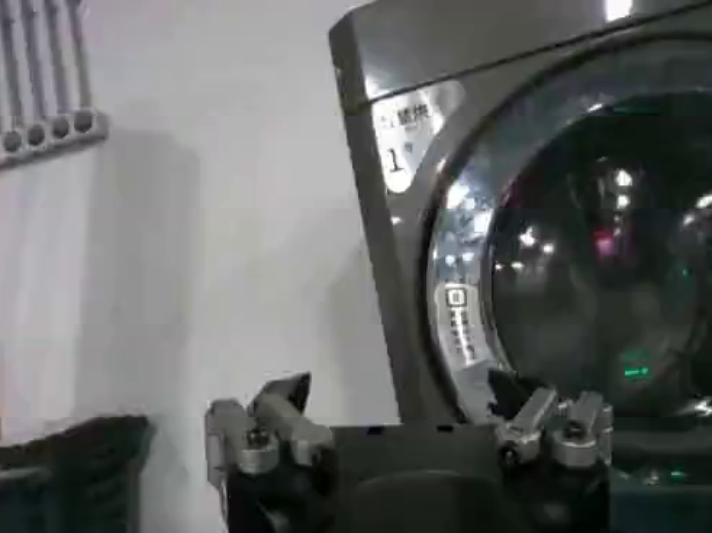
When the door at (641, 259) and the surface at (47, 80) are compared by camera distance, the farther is the surface at (47, 80).
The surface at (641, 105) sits 0.53 m from the camera.
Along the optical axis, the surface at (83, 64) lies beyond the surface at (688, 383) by 1.19 m.
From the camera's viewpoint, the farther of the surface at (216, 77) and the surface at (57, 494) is the surface at (216, 77).
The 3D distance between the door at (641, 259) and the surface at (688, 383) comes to 0.16 m.
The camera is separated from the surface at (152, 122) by 1.67 m.
